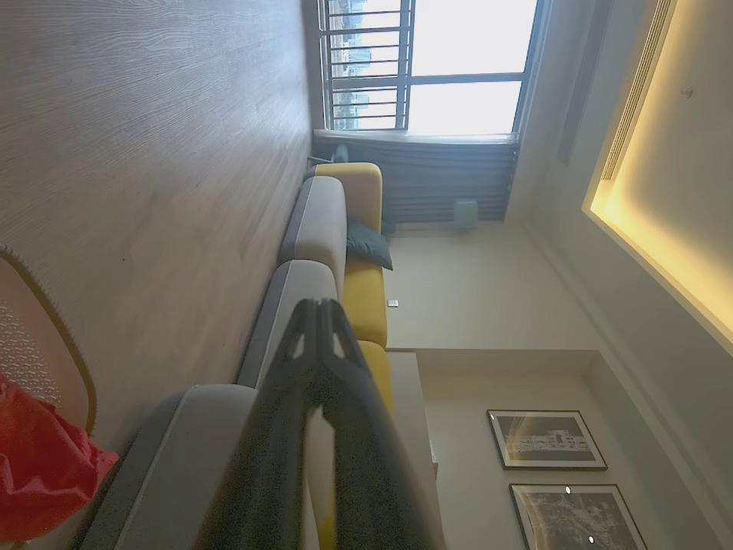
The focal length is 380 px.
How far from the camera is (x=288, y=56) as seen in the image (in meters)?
2.500

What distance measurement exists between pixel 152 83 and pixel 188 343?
2.261 feet

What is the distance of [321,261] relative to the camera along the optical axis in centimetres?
211.5

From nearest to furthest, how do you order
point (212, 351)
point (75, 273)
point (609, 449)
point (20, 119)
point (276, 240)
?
point (20, 119) → point (75, 273) → point (212, 351) → point (276, 240) → point (609, 449)

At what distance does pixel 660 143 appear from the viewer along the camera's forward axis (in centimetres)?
306.0

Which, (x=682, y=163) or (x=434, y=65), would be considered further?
(x=434, y=65)

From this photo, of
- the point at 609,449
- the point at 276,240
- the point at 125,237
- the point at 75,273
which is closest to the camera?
the point at 75,273

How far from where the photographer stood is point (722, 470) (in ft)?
7.167

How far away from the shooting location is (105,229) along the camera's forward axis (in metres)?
0.678

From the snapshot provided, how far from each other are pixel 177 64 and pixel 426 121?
3.331 metres

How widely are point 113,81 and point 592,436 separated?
3.064m

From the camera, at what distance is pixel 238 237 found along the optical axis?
1450mm

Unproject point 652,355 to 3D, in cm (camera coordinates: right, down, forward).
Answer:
(197.1, 55.8, 275.4)

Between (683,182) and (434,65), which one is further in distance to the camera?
(434,65)

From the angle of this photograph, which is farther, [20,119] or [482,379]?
[482,379]

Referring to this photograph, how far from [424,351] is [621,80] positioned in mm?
2796

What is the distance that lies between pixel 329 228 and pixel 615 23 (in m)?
3.146

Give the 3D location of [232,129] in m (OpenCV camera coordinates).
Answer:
(-0.520, -0.564, 1.385)

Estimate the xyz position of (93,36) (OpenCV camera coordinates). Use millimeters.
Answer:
(-516, -454, 631)

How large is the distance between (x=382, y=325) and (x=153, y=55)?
195.7 cm

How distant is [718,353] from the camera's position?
91.12 inches

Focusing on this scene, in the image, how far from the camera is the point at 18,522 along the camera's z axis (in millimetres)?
336

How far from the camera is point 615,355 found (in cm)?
281.7
